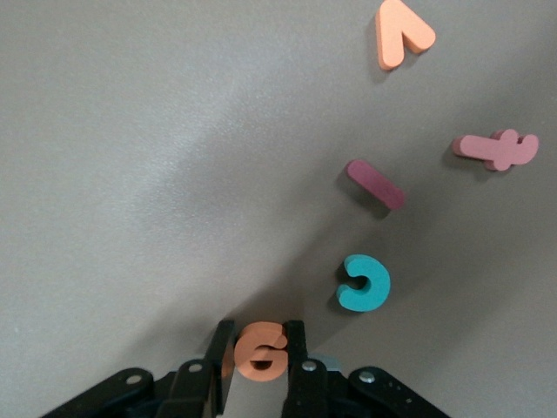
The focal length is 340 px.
Prompt: What's the distance from my viewpoint to point x=531, y=348 in centimetres?
Response: That's 16 cm.

Prompt: what's the real distance point x=117, y=141 to point x=16, y=380
I need it in centimetres.
Response: That's roughly 12 cm.

Prompt: Quick one: depth of point x=114, y=338 in centimetres?
Response: Somewhere near 15 cm.

Prompt: Tell me how far into the scene point x=257, y=232 sits, measured from the camera. I need it in centimetres.
Response: The camera is 15 cm from point x=257, y=232.

Prompt: From point x=104, y=367, how far is point x=311, y=212 in centimetres?
Response: Just about 12 cm.

Prompt: Tell me the distance from the viewpoint to point x=311, y=212. I need it in centimetres.
Response: Looks like 15 cm.

Prompt: From where this photo was taken, how far away is point x=16, y=380 in centimetres?
Response: Close to 16 cm.

Prompt: Give me the range from the camera to point x=104, y=367. I need it in centimetres.
Response: Close to 16 cm.

